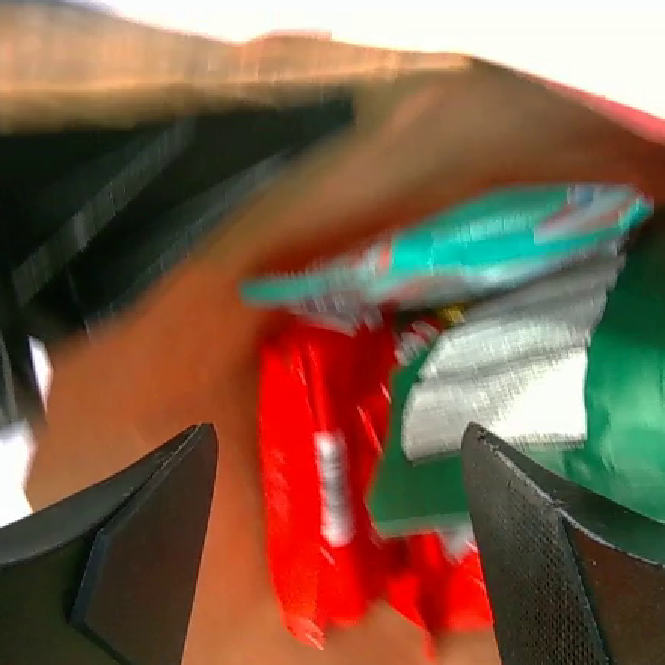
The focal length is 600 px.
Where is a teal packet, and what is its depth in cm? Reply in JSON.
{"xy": [504, 239], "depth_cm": 16.8}
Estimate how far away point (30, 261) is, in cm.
11.9
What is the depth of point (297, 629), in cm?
25.2
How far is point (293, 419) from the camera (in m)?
0.23
